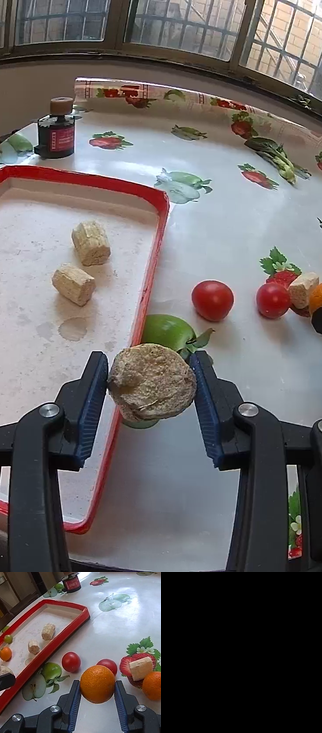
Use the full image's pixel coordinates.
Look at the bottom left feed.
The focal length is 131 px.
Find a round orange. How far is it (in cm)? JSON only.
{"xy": [97, 683], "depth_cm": 10.7}
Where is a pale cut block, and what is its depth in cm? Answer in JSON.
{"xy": [141, 668], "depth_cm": 16.2}
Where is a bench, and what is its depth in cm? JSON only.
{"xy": [135, 623], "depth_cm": 25.2}
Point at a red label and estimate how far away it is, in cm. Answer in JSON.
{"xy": [71, 583], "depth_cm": 40.1}
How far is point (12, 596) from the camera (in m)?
1.655
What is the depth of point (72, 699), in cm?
9.1
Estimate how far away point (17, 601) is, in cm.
174.7
